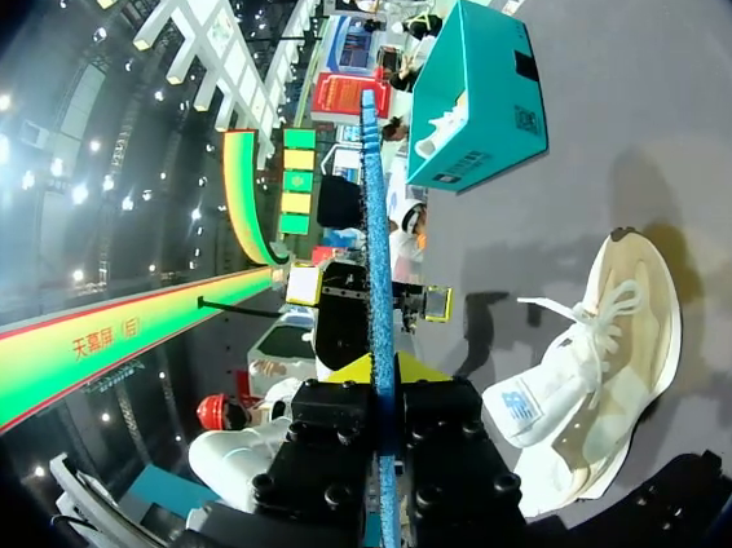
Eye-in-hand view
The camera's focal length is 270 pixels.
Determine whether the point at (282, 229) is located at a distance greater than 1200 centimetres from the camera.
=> no
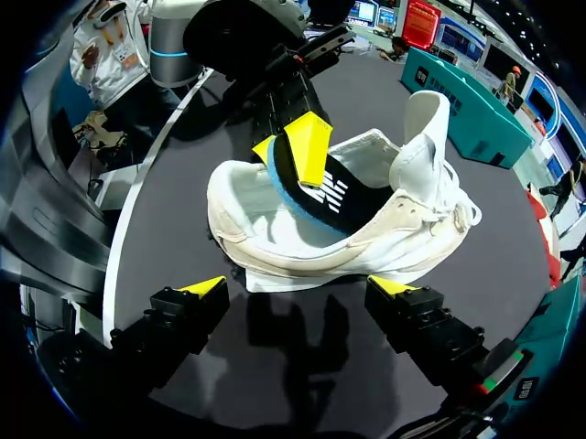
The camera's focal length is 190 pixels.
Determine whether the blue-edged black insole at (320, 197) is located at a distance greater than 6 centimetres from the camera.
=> yes
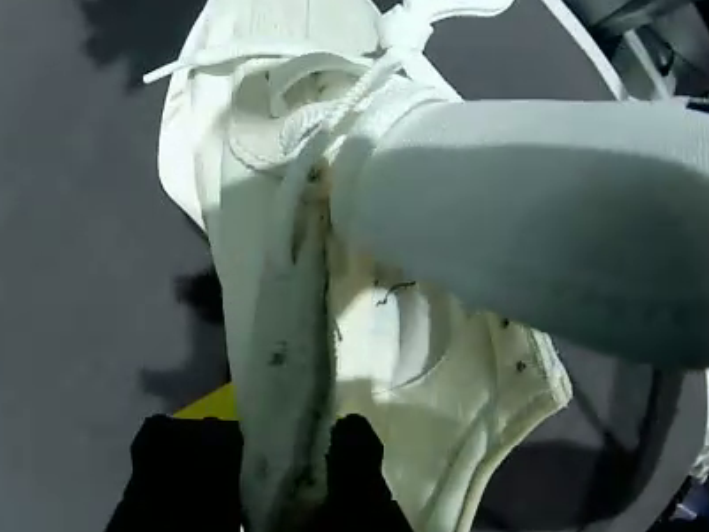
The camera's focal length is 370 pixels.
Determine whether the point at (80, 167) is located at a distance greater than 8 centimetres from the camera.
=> yes
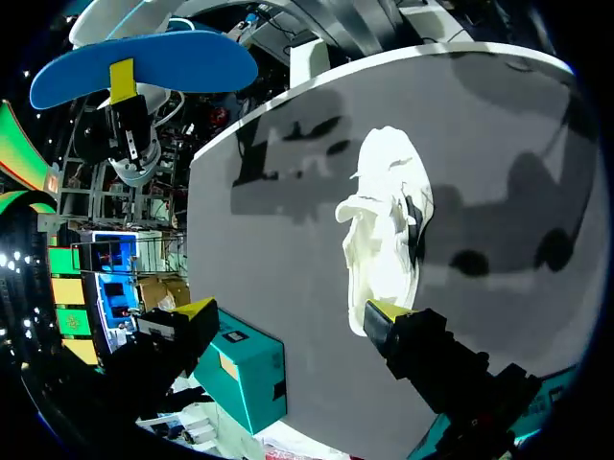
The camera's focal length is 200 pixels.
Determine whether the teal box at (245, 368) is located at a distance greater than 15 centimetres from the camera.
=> yes
